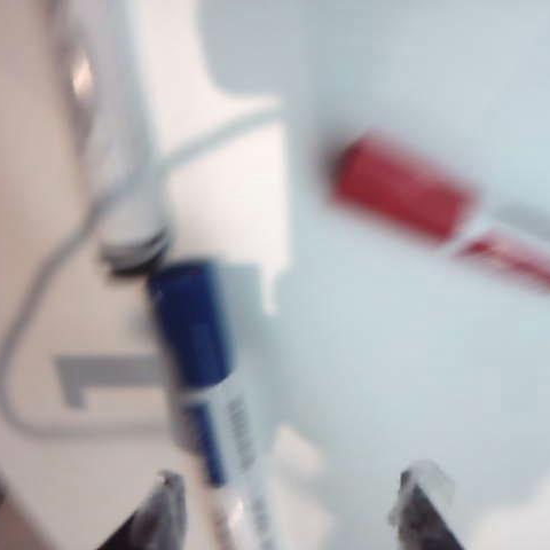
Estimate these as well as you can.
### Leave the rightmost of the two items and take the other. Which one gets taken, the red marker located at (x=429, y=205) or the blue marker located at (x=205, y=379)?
the blue marker

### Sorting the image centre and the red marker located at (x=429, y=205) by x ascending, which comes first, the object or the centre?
the centre

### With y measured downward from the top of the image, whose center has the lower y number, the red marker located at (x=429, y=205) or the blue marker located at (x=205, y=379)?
the red marker

